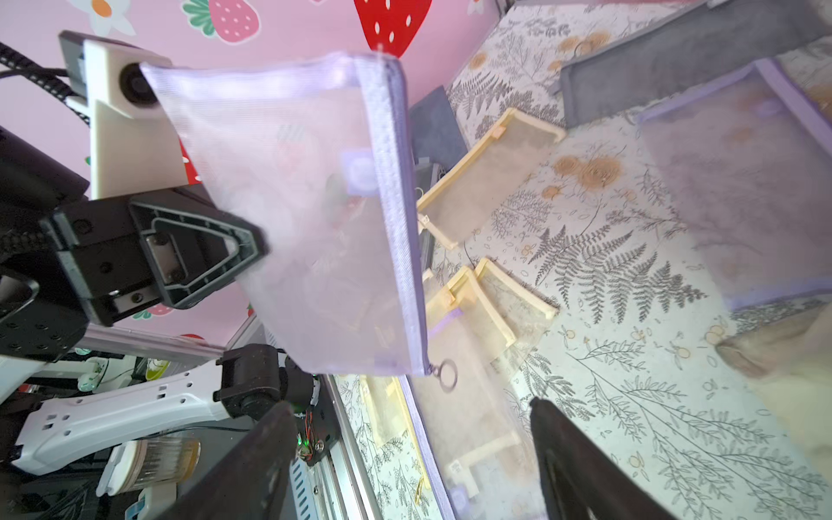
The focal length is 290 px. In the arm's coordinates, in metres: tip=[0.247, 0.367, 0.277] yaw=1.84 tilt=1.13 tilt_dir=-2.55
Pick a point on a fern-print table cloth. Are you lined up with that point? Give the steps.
Fern-print table cloth: at (587, 235)
Spot straight below the gripper: (565, 445)
Offset right in the picture ≈ 0.075 m
Offset up in the picture ≈ 0.194 m
Picture right, in the arm's axes = (cos(yaw), sin(yaw)) = (cos(1.84), sin(1.84)) = (-0.266, 0.964)
Picture up, in the arm's axes = (-sin(yaw), cos(yaw)) = (-0.964, -0.266)
Move = offset right × picture right + offset up × picture up = 0.075 × (-0.266, 0.964) + 0.194 × (-0.964, -0.266) = (-0.207, 0.021) m
Goal = tip + move = (0.247, 0.367) + (-0.207, 0.021) = (0.040, 0.388) m
Distance to move = √((-0.207)² + 0.021²) = 0.208 m
Lined up (within 0.02 m)? 0.208 ≥ 0.02, so no
